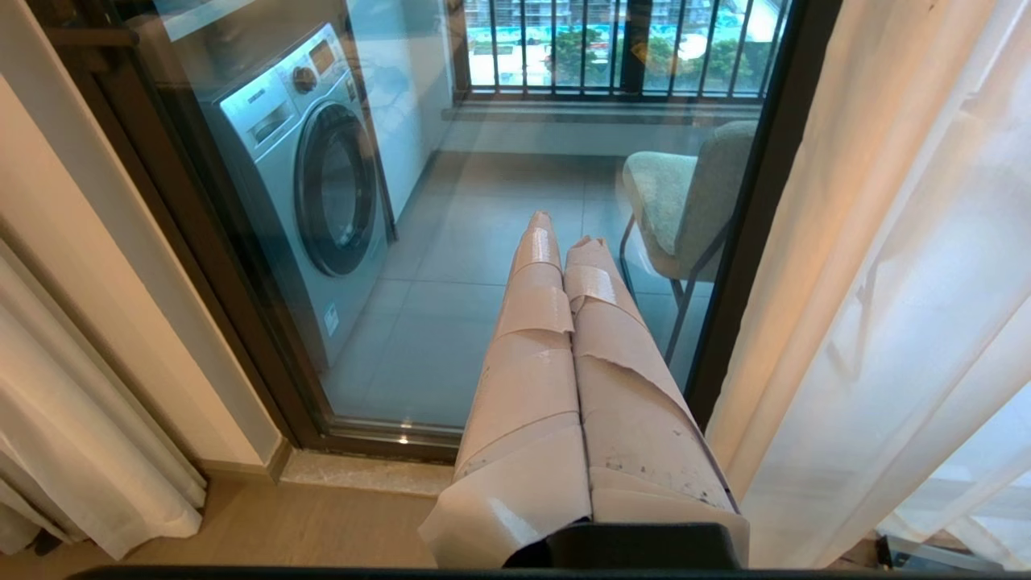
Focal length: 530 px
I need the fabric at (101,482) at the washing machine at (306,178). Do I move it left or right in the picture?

right

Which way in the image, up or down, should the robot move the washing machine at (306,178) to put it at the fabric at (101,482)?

down

